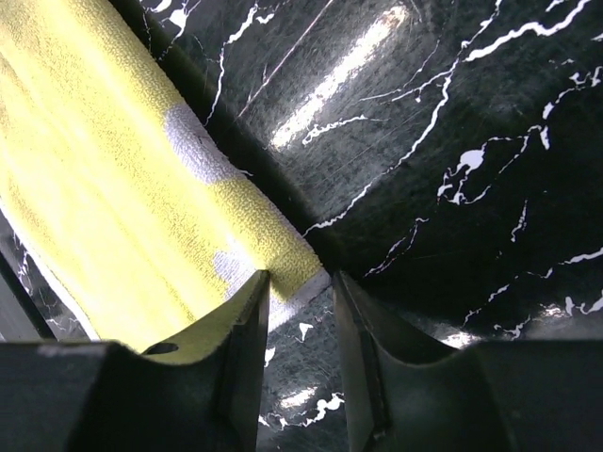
The towel seen at (138,221) lies to the gripper's left.
The approach depth from the fingertips to the towel seen at (138,221) is about 5.1 centimeters.
